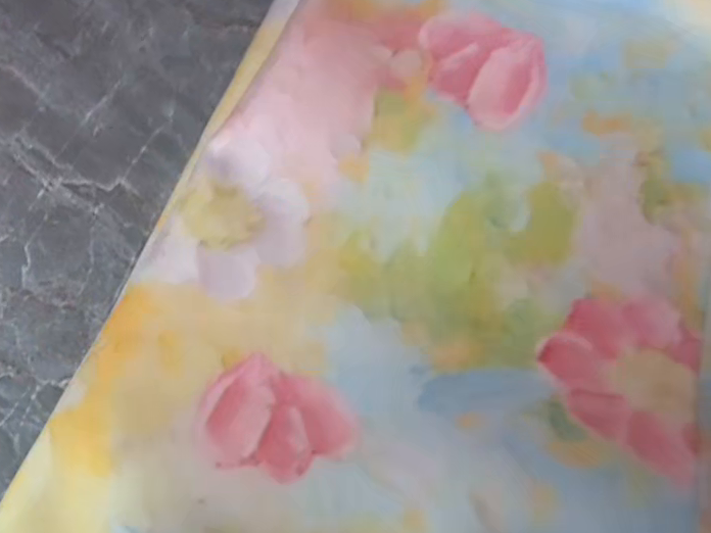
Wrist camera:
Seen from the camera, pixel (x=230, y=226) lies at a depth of 175 mm.
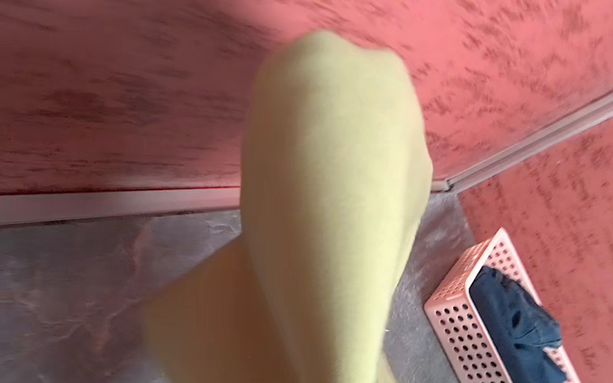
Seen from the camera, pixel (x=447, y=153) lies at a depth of 631 mm.
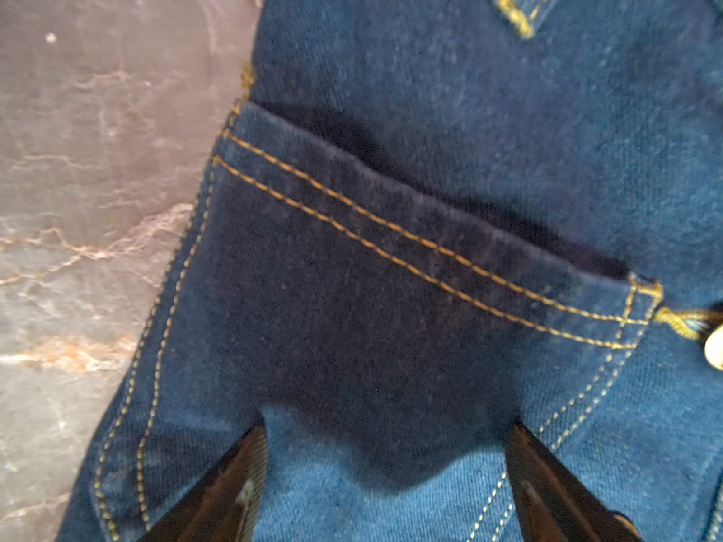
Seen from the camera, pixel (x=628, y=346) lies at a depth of 85 mm.
